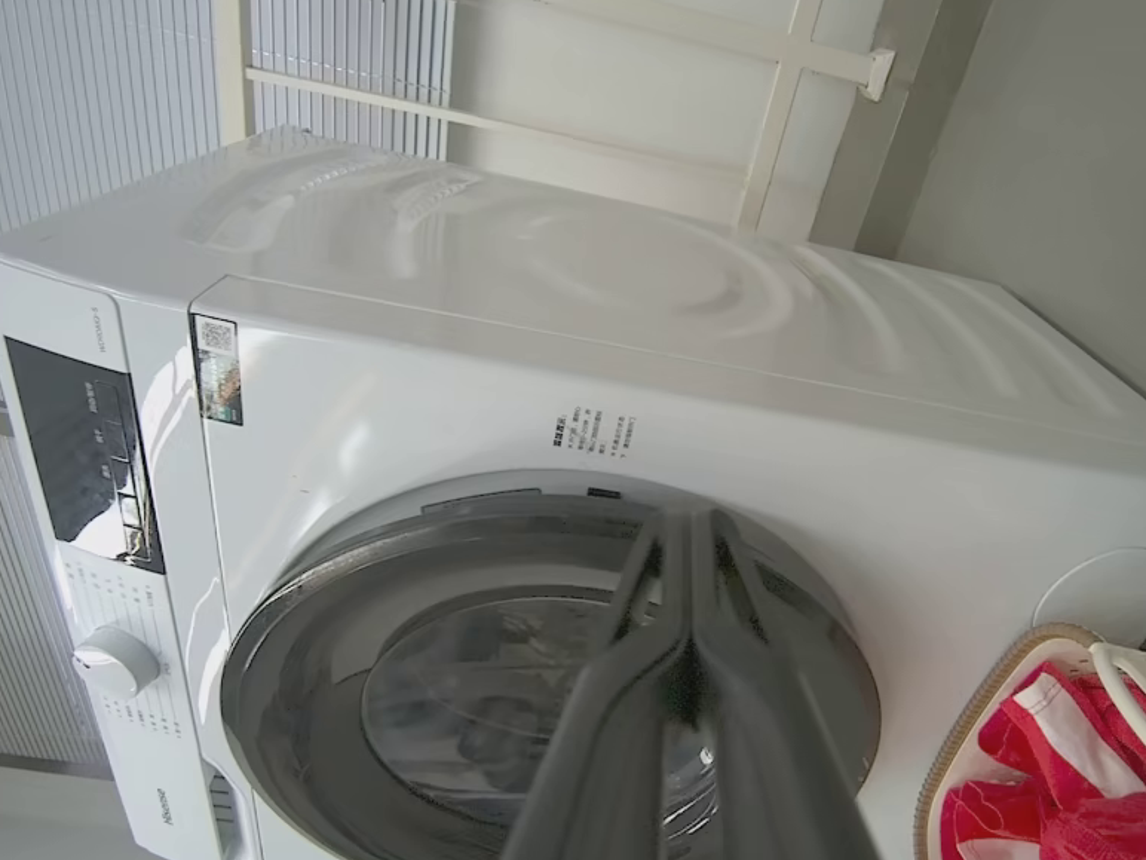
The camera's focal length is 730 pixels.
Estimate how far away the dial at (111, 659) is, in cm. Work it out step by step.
True span ~ 5.5 cm
Edge pixels: (87, 635), (142, 690)
Span in pixels = sqrt((142 - 87)**2 + (690 - 635)**2) = 78 px
Distance = focal length * true span / span in pixels = 730 * 5.5 / 78 = 51.5 cm
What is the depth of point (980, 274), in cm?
94.5
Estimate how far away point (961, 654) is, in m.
0.568
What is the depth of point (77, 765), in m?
2.182
